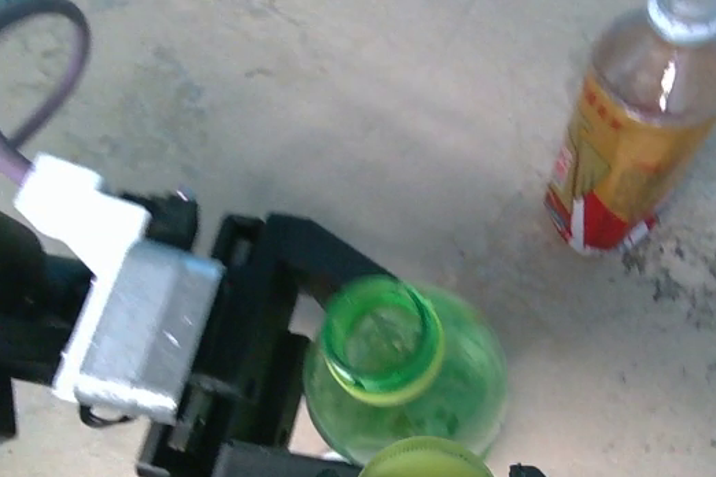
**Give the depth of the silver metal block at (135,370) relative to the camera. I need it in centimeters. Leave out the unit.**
12.3

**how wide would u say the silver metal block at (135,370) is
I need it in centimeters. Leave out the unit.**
2.3

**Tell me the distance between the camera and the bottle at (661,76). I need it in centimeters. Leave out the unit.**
22.1

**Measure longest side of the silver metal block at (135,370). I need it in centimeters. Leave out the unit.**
4.0

